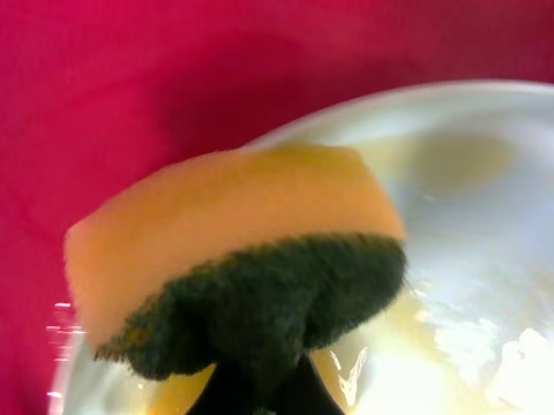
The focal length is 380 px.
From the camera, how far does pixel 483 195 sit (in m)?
0.10

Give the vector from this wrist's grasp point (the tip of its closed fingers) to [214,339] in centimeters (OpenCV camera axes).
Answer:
(-1.0, -0.7, -2.0)

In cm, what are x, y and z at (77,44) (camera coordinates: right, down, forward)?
(-4.4, -3.6, 8.1)

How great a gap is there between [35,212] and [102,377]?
0.05 metres

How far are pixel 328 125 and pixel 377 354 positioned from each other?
65mm

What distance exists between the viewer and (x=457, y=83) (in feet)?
0.29

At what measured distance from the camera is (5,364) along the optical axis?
0.10 metres

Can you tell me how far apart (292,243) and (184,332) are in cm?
2.9

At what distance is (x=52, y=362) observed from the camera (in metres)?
0.10

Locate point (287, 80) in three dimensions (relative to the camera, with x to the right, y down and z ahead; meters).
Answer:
(0.003, -0.029, 0.087)

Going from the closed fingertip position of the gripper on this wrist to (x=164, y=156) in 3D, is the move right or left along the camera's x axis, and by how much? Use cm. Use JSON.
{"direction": "left", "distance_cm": 2.4}

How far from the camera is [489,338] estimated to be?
108mm

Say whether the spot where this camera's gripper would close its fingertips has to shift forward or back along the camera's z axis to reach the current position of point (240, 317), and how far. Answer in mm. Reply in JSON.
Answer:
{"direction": "back", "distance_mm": 23}

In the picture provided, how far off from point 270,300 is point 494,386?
0.282 ft

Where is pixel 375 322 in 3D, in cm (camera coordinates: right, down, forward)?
(2.7, 3.1, 10.2)

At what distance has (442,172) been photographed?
92 millimetres

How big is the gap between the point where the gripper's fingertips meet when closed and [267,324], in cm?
2.5

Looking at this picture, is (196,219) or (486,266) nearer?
(196,219)

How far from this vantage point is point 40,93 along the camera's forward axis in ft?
0.27

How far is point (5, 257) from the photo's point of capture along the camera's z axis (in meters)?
0.09

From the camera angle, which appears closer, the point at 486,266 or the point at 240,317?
the point at 240,317

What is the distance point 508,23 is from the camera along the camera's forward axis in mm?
87

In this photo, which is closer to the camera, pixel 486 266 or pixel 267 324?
pixel 267 324

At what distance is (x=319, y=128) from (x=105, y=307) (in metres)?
0.06
